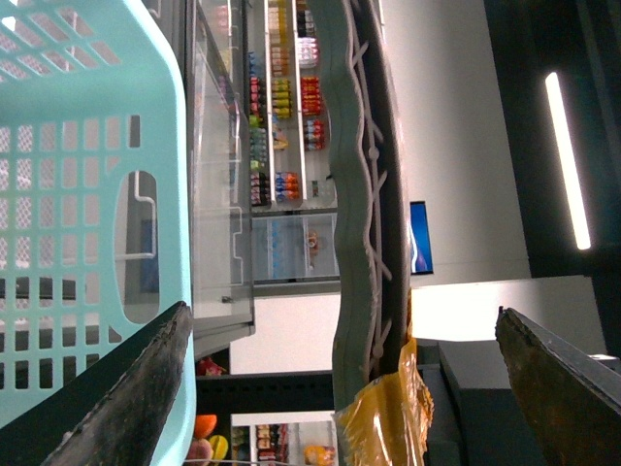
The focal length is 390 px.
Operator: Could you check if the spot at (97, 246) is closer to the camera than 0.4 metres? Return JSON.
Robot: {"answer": true}
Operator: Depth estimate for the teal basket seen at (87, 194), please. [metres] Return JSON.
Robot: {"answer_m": 0.281}
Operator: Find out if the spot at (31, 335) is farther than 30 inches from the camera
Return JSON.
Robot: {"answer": false}
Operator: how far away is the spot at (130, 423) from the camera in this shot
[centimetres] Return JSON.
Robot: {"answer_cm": 7.3}
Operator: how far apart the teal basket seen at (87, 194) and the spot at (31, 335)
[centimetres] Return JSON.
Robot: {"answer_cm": 10.5}
